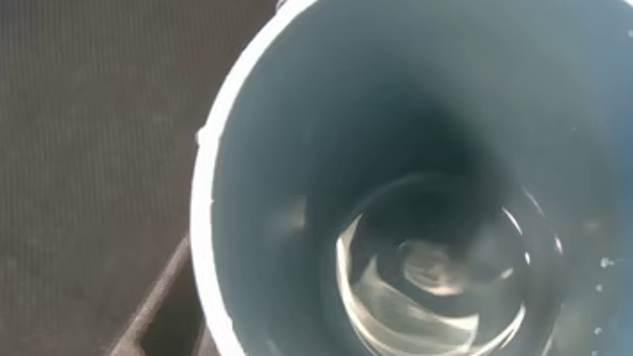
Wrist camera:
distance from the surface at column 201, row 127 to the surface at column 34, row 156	5.2 centimetres
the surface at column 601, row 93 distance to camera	9.4 centimetres
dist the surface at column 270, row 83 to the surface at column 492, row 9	3.8 centimetres
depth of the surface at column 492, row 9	9.2 centimetres
